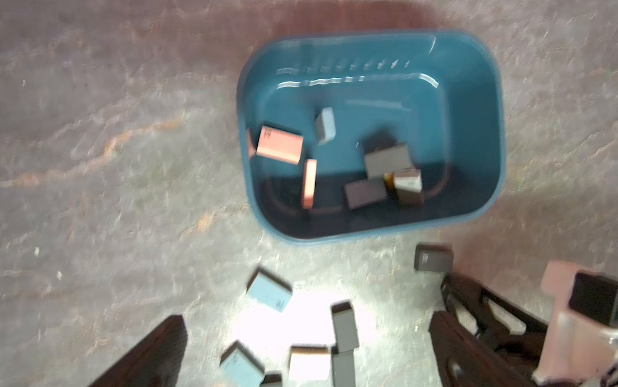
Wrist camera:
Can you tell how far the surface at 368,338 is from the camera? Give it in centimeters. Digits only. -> 30.5
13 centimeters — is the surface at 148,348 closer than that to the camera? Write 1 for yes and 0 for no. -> 1
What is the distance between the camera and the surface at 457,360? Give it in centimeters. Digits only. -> 8.1
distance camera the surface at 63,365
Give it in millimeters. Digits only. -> 253
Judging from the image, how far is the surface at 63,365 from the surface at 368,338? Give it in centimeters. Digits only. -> 31.9
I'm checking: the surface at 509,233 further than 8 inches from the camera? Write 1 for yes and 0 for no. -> 1
